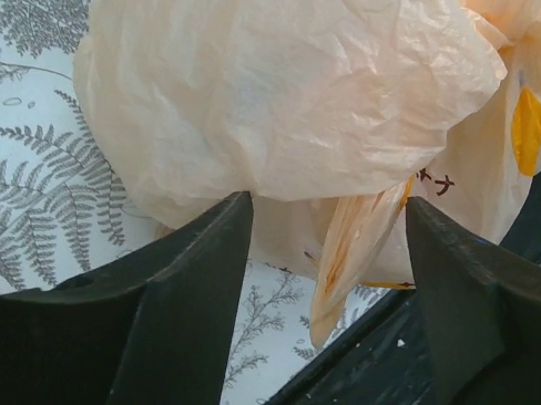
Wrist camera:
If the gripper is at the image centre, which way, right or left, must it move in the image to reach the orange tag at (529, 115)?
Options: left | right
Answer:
right
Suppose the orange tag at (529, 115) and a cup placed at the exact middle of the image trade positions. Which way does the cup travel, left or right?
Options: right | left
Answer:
right
